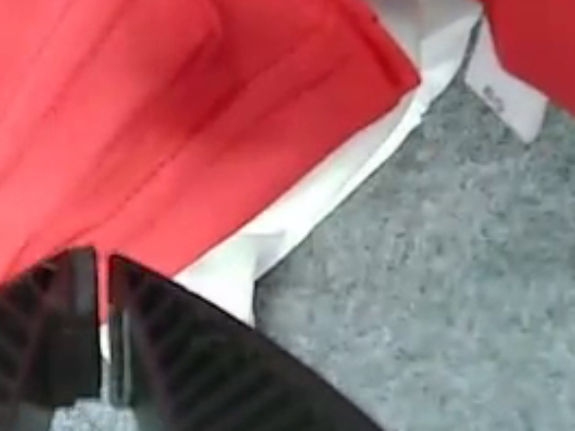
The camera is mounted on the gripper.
Tell me if the point at (253, 260) is farther away than the point at (88, 375).
A: No B: Yes
Answer:
B
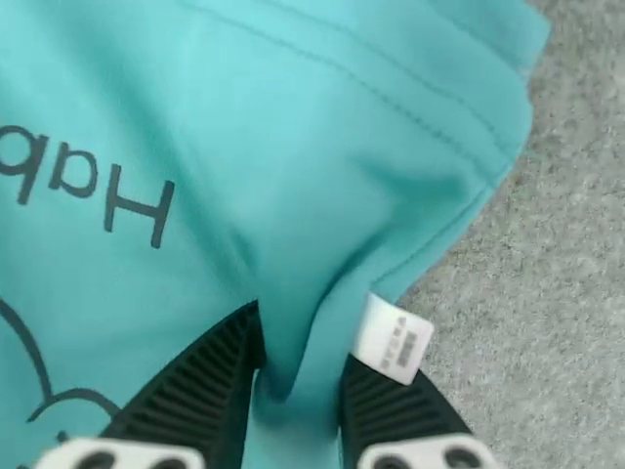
Tell me if the point at (438, 455) is farther away than the point at (50, 52).
A: Yes B: No
Answer:
B
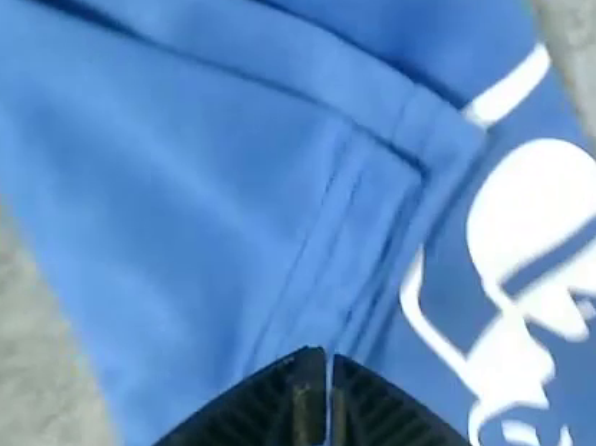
Tell me if the point at (6, 369) is farther away than the blue shirt @ (173, 192).
A: Yes B: No
Answer:
A
